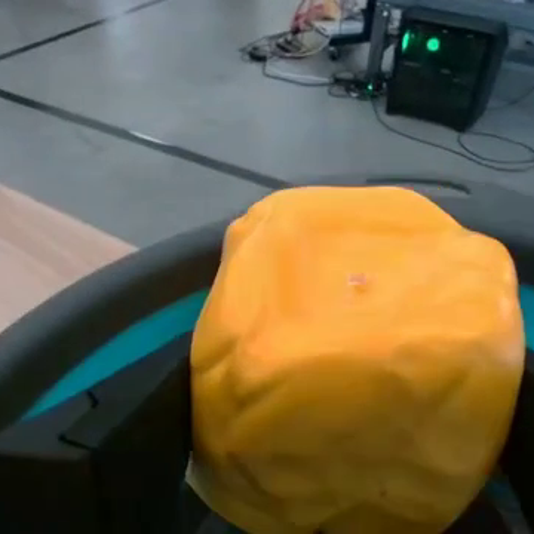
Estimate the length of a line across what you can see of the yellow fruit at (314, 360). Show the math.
Real span ≈ 5.6 cm
Opposite edges: (190, 360), (524, 360)
Span in pixels = 524 - 190 = 334 px
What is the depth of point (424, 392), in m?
0.072
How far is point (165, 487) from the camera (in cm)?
8.1
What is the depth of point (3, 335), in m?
0.112
